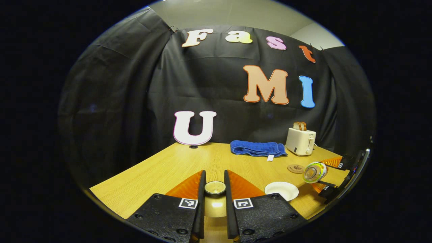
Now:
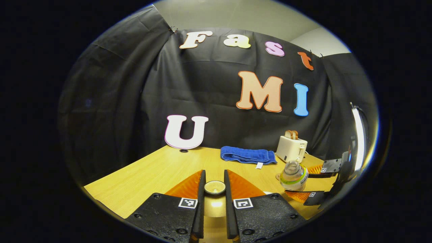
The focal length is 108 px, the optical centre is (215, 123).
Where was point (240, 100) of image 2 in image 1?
[247, 94]
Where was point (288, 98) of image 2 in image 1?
[294, 90]
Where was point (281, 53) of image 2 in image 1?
[283, 47]
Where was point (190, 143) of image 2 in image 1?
[199, 139]
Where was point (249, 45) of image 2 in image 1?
[251, 40]
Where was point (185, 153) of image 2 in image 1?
[195, 149]
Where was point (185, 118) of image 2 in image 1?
[192, 114]
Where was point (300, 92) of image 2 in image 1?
[305, 84]
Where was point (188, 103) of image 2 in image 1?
[195, 99]
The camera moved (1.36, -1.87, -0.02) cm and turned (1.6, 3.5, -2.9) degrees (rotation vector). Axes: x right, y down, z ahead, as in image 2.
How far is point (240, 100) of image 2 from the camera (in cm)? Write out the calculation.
In image 1: (247, 94)
Lens distortion: too large to triangulate
Depth by eye ≈ 71.1 cm
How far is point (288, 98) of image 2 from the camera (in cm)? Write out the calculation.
In image 1: (294, 90)
Lens distortion: too large to triangulate
Depth by eye ≈ 65.4 cm
